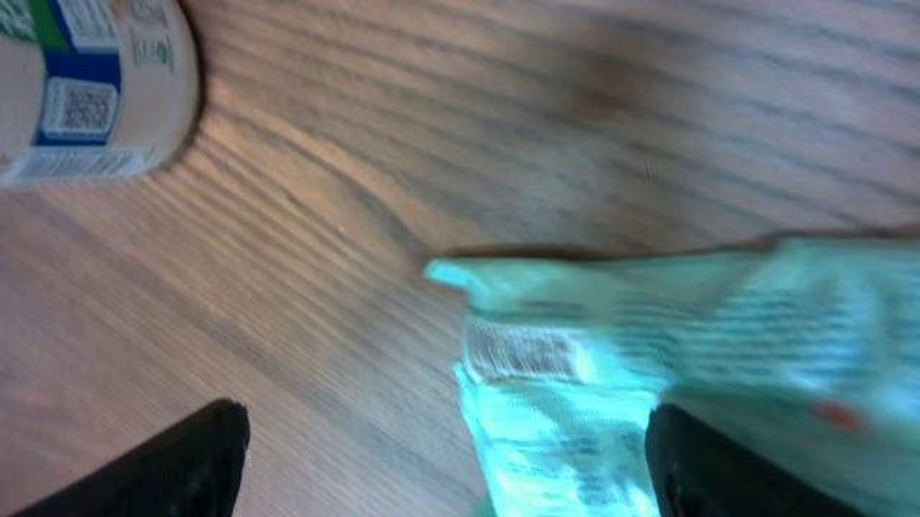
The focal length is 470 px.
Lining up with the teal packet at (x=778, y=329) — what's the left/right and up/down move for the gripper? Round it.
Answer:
Right by 0.07m, up by 0.02m.
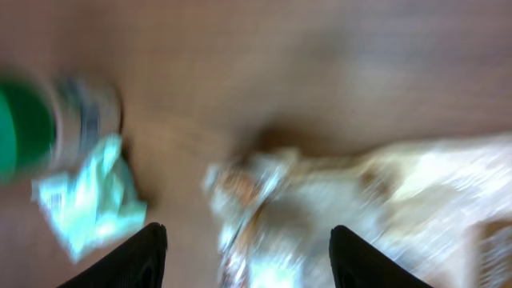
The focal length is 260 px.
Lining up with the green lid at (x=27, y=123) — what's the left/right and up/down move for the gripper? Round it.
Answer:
Left by 0.13m, up by 0.02m.
